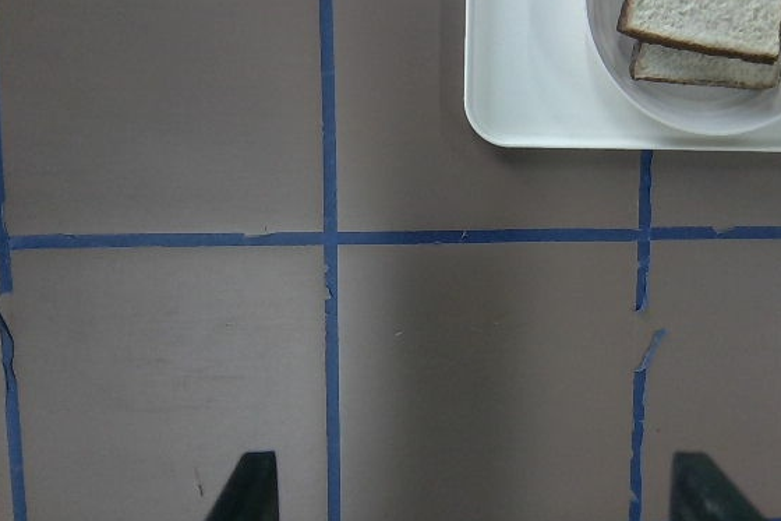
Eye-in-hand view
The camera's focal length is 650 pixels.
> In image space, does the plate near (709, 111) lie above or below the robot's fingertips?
above
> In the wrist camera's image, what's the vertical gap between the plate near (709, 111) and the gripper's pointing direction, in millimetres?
up: 114
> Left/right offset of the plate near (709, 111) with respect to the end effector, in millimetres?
right: 204
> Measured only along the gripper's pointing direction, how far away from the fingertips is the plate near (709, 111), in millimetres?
346
